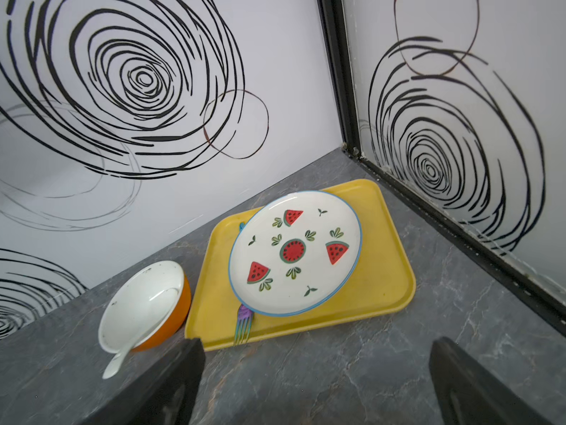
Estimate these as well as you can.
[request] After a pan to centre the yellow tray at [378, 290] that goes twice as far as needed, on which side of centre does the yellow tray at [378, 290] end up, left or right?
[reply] left
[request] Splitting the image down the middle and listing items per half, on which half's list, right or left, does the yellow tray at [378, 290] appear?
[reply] right
